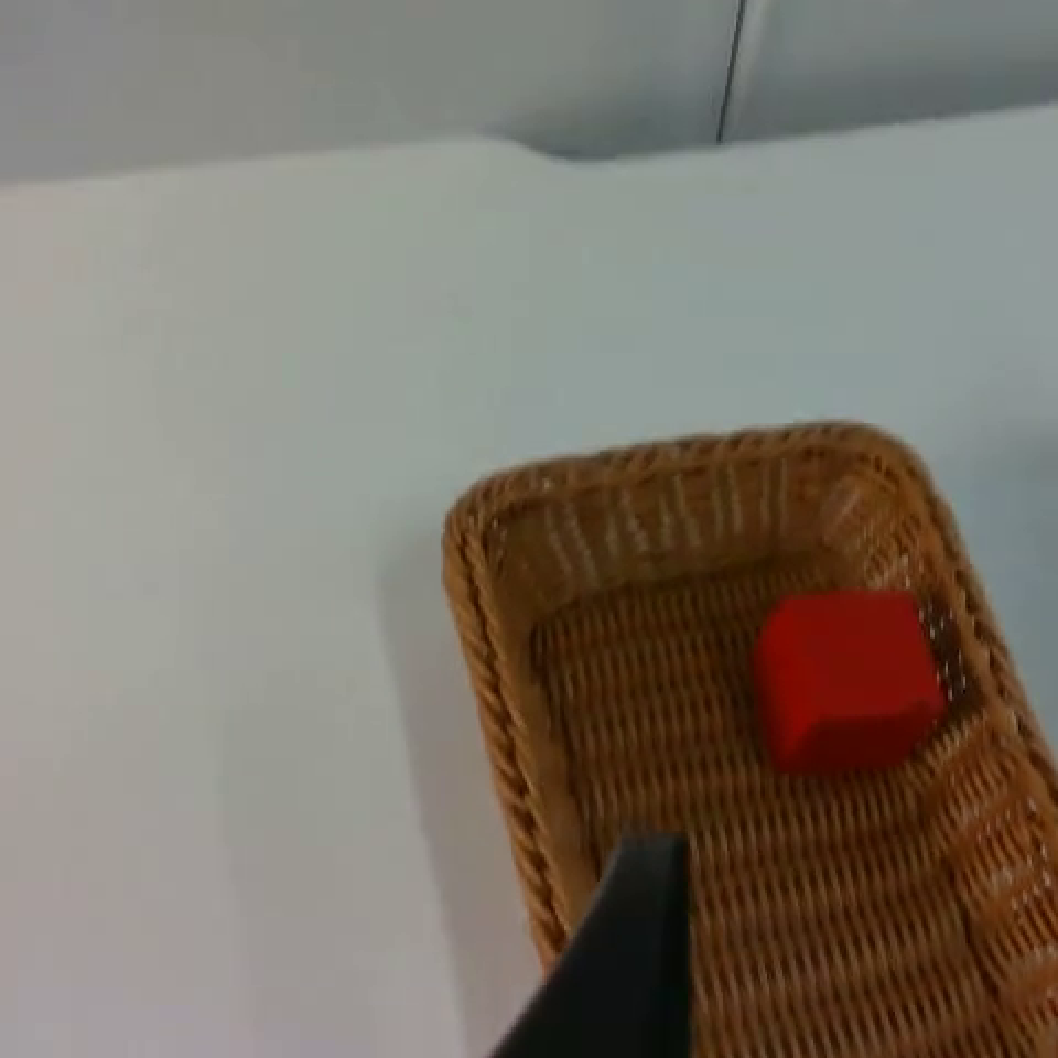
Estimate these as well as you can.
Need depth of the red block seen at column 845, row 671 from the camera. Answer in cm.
46.8
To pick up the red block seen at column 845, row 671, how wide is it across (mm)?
64
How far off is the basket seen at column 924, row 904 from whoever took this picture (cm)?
48.1
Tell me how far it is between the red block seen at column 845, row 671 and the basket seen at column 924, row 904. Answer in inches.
3.5
